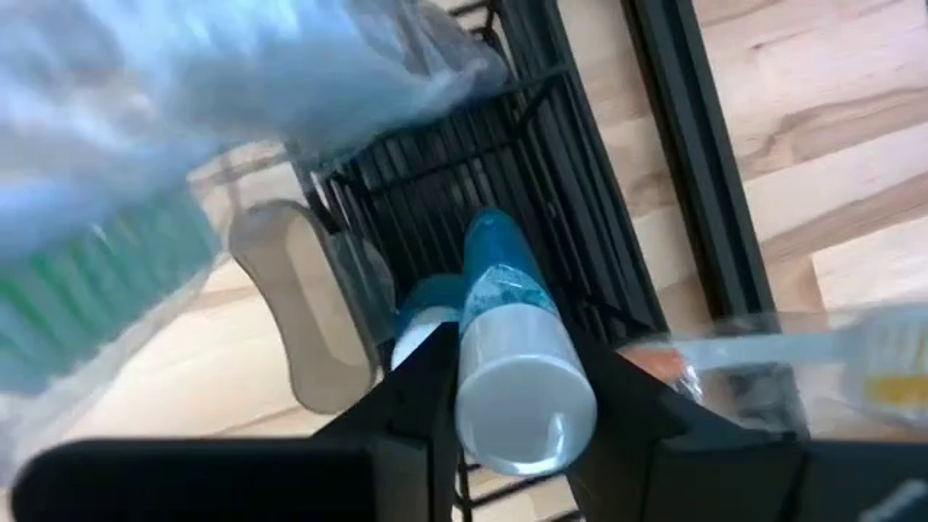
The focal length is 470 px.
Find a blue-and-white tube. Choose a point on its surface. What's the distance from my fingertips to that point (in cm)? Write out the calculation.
Where the fingertips would meet: pixel (509, 342), depth ≈ 10.9 cm
Blue-and-white tube: pixel (505, 348), depth ≈ 7.8 cm
Forward = object depth − fingertip depth = 7.8 − 10.9 = -3.1 cm
Right of the fingertips ≈ -0.4 cm
Down from the fingertips ≈ -0.4 cm
Total distance = √(forward² + right² + down²) = √((-3.1)² + (-0.4)² + (-0.4)²) = 3.2 cm
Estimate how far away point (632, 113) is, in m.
0.219
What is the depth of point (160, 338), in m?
0.215
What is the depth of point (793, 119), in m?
0.223
